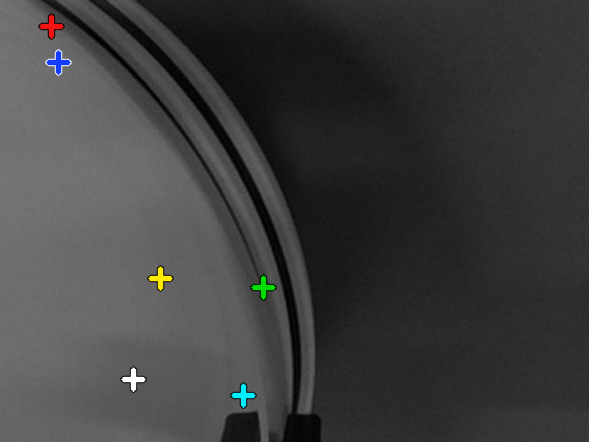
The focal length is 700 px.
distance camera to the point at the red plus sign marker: 13.8 cm.
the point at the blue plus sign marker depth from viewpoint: 16.8 cm.
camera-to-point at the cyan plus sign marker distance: 18.6 cm.
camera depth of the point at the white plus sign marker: 20.9 cm.
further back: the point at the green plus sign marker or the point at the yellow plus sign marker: The point at the yellow plus sign marker.
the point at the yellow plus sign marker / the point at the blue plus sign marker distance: 6.2 cm.
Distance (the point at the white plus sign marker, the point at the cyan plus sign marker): 4.1 cm.
